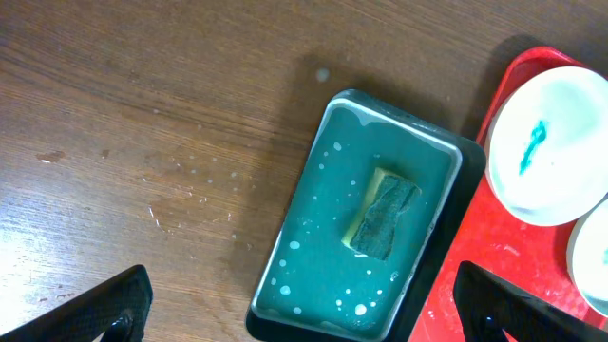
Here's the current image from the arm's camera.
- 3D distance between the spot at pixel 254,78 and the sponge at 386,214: 205 mm.
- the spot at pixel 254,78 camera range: 315 mm.
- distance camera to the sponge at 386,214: 346 mm.
